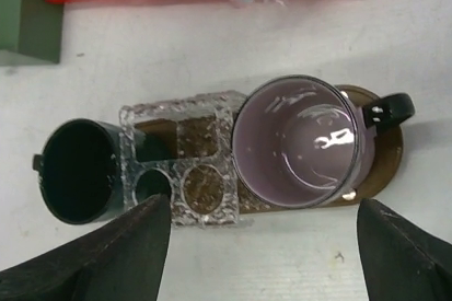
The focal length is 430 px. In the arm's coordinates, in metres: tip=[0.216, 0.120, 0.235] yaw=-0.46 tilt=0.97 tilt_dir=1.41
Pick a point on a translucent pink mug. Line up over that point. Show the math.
Translucent pink mug: pixel (302, 142)
Spot straight below the gripper: (345, 190)
Gap right in the picture ~ -0.053 m
Gap up in the picture ~ 0.035 m
Picture right, in the arm's axes = (cos(yaw), sin(yaw)) = (cos(-0.46), sin(-0.46)) = (0.896, -0.444)
Picture up, in the arm's axes = (-sin(yaw), cos(yaw)) = (0.444, 0.896)
Move = gap right * picture right + gap up * picture up = -0.053 * (0.896, -0.444) + 0.035 * (0.444, 0.896) = (-0.032, 0.055) m
Target = tip + move = (0.216, 0.120) + (-0.032, 0.055) = (0.184, 0.175) m
Distance to move = sqrt((-0.032)**2 + 0.055**2) = 0.064 m
Lined up before moving (within 0.02 m)? 0.064 >= 0.02, so no
